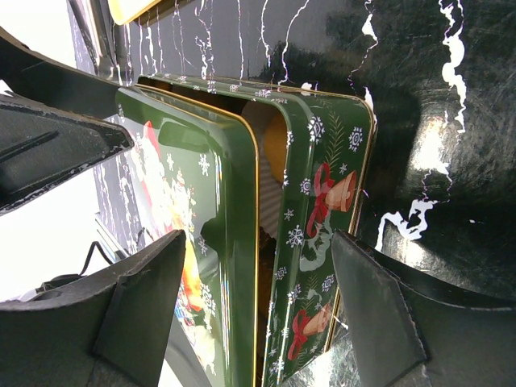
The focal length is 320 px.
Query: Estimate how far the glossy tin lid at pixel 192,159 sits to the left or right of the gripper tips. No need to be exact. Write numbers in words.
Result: three centimetres left
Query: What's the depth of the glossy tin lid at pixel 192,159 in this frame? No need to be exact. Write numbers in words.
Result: fourteen centimetres
